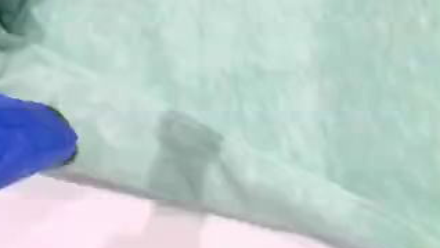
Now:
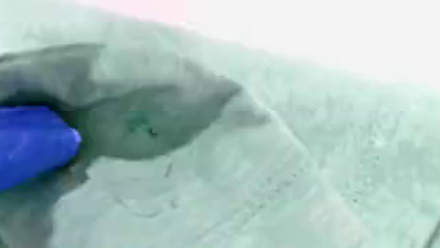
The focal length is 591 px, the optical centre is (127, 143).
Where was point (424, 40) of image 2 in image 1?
out of view
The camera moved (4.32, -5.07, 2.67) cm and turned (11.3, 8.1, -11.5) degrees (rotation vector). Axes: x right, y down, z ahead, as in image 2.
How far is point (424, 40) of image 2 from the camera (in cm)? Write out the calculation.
In image 1: out of view, so can't triangulate
Depth ~ 18.3 cm
